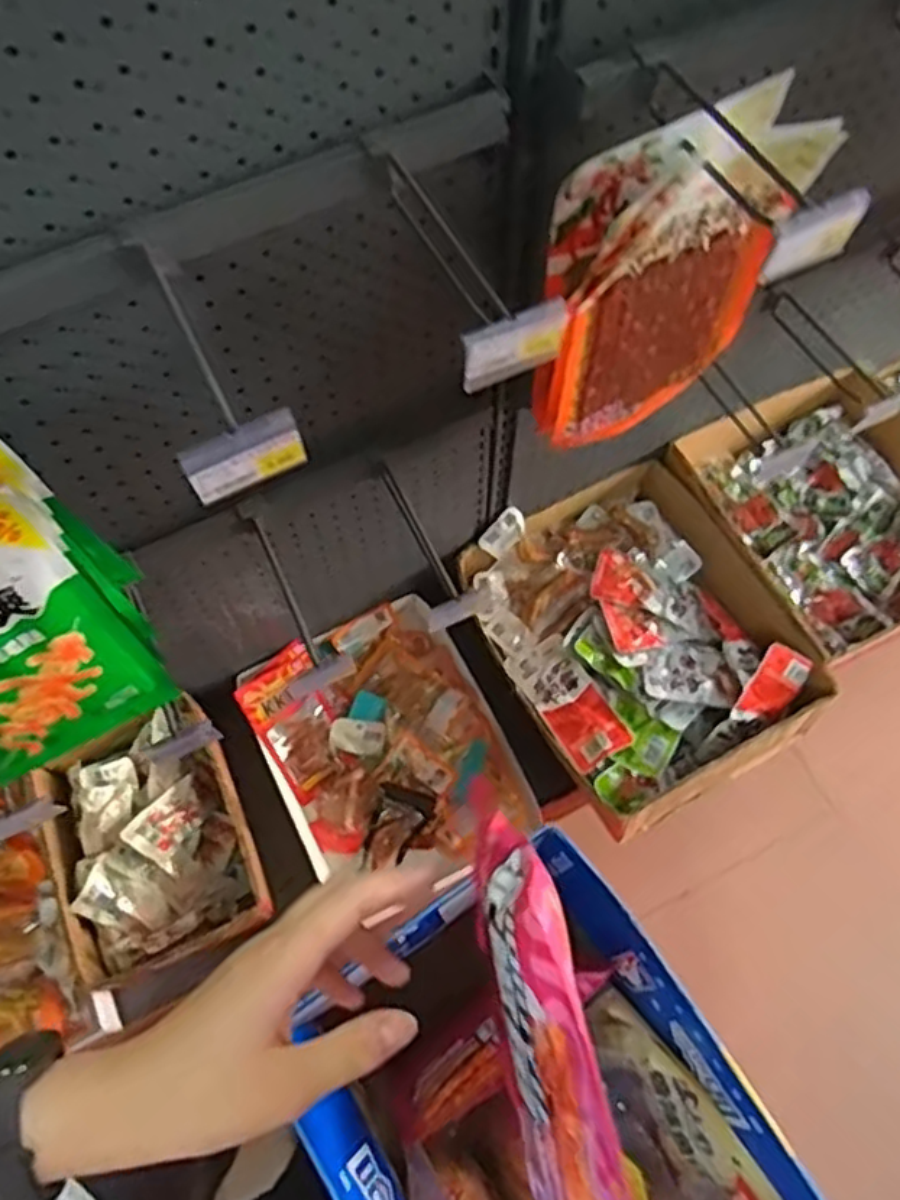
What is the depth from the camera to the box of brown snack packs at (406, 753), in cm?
112.9
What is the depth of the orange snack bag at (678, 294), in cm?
69.1
